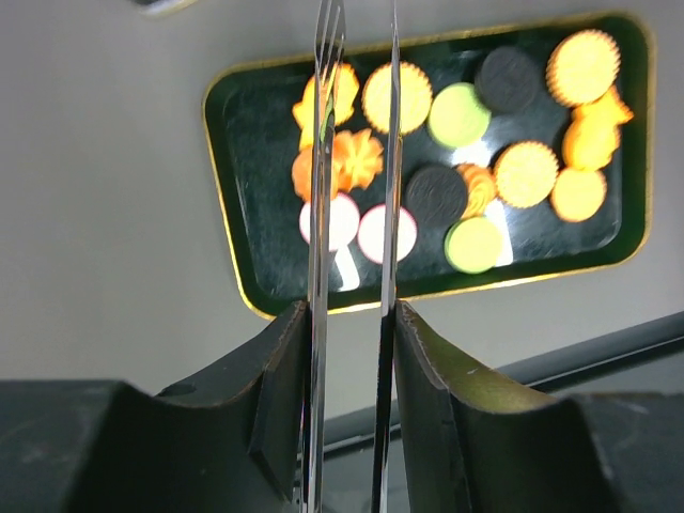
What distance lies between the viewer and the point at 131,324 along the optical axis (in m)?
0.336

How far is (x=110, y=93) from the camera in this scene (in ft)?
0.970

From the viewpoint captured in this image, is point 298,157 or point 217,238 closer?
point 298,157

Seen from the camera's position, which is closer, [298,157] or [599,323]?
[298,157]

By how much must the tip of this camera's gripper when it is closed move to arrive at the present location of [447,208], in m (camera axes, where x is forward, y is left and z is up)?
(0.153, -0.071, 0.054)

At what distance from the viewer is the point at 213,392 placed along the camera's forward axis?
7.0 cm

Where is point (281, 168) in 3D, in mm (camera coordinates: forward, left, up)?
(311, 49, 66)

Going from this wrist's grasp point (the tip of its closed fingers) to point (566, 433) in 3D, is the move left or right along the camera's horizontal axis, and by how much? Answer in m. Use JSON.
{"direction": "right", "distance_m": 0.017}

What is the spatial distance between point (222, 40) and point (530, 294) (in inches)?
12.17

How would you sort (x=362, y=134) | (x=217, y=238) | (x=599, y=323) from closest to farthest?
1. (x=362, y=134)
2. (x=217, y=238)
3. (x=599, y=323)

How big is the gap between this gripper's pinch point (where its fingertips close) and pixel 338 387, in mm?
231

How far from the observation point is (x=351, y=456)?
372mm

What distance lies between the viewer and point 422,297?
321 millimetres

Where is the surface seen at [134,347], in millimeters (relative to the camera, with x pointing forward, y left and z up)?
(341, 176, -75)

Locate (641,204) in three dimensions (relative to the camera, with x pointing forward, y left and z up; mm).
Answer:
(317, -226, 40)

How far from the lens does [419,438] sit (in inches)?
3.35

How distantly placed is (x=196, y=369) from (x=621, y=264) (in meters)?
0.355

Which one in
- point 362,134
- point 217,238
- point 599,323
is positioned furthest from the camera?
point 599,323

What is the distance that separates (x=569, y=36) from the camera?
0.296m

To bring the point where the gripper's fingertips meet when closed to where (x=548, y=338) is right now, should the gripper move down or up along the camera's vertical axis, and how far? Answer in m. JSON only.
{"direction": "down", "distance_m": 0.051}

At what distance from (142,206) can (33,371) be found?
0.171m

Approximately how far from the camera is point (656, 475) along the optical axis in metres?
0.030

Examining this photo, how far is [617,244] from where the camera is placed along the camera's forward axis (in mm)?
333

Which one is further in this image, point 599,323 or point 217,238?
point 599,323

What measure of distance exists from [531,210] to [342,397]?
0.221 m

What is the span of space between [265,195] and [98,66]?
0.145m

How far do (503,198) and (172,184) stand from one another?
9.80 inches
